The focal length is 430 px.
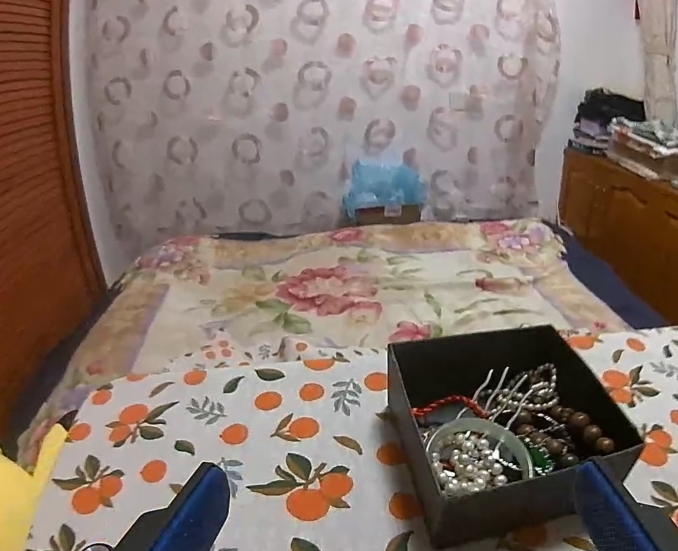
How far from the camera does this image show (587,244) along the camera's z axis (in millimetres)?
1921

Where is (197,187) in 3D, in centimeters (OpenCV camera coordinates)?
(-71.0, -44.8, 203.4)

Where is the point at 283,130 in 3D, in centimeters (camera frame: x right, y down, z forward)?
(-27.7, -69.3, 196.5)

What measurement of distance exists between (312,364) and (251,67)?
185.4cm

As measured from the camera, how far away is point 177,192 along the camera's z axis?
80.00 inches

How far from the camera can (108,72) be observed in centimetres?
173.7

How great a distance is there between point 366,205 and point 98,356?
143.4 cm

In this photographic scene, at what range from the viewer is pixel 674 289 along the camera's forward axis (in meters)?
1.283

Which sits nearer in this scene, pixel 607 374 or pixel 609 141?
pixel 607 374

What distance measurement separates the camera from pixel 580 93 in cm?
189.5

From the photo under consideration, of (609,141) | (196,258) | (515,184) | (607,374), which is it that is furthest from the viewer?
(515,184)

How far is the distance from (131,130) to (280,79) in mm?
764

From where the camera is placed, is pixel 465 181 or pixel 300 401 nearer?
pixel 300 401

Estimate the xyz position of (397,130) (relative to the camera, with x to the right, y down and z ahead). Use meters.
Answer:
(0.267, -0.714, 2.009)

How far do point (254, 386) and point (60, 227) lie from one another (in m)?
0.988

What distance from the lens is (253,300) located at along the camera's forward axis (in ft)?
3.613

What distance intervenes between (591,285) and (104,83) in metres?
2.249

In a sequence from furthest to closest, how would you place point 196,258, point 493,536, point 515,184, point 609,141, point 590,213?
point 515,184, point 590,213, point 609,141, point 196,258, point 493,536

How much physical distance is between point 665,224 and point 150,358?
1777 mm

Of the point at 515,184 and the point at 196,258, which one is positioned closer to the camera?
the point at 196,258

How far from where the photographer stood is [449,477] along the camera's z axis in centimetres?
22.6

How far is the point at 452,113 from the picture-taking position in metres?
1.962

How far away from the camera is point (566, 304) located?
979 mm
